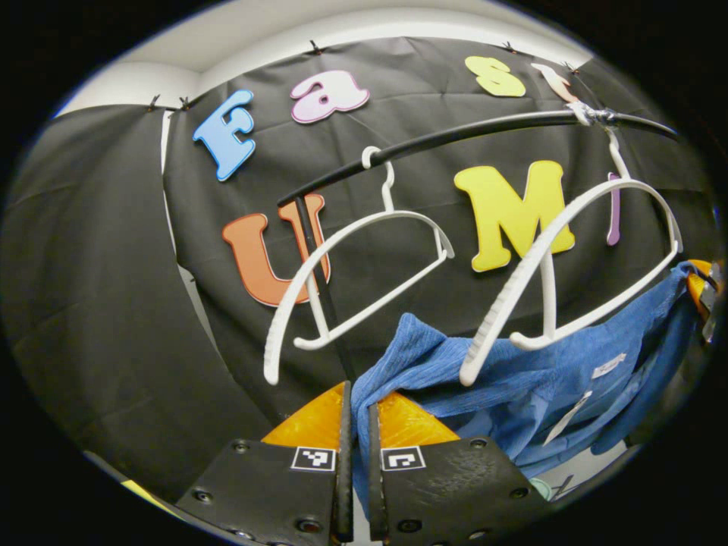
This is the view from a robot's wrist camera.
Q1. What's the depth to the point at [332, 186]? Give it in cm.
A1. Around 53 centimetres.

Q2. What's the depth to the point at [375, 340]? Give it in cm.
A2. Around 61 centimetres.

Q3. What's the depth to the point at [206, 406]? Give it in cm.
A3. Around 46 centimetres.

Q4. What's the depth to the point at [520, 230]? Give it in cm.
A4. Around 51 centimetres.

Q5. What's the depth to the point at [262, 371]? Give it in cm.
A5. Around 65 centimetres.

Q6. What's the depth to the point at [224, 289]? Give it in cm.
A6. Around 60 centimetres.

